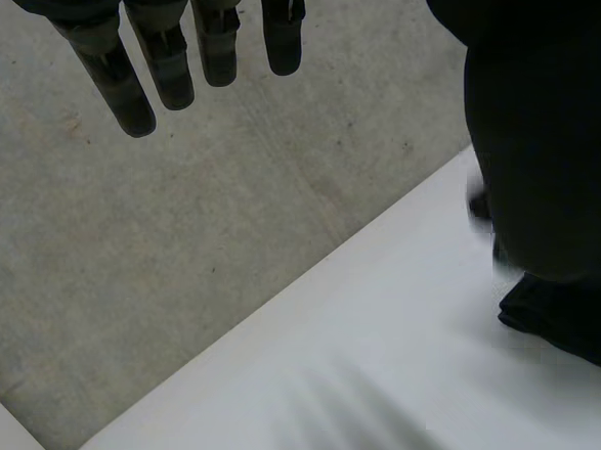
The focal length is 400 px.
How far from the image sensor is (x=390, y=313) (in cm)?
41.7

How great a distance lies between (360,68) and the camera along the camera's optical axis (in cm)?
72.8

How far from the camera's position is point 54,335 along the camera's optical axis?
1.989 ft

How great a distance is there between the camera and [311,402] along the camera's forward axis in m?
0.36

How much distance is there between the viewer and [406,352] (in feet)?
1.14

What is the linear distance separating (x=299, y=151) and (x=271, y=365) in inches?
14.77

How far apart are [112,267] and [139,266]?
41 millimetres

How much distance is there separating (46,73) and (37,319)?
0.37 m

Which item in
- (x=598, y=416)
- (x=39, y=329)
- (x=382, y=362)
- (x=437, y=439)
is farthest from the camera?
(x=39, y=329)

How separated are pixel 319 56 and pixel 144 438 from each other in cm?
64.4

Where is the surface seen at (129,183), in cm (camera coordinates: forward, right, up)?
(62.5, -26.8, 6.5)

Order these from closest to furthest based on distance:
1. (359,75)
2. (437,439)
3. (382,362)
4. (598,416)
(598,416) < (437,439) < (382,362) < (359,75)

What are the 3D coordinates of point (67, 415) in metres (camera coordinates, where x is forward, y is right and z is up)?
(0.617, -0.362, -0.297)

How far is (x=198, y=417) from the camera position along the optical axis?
1.535 ft

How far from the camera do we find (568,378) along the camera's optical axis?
24.1cm

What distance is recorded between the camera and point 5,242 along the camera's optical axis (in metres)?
0.58

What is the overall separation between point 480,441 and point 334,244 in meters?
0.50

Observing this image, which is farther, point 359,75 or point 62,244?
point 359,75

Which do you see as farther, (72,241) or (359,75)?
(359,75)

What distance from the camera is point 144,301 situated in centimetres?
64.1

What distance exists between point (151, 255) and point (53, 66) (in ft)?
1.04

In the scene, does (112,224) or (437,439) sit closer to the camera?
(437,439)

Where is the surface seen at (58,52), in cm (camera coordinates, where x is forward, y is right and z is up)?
(58.6, -36.0, 25.7)
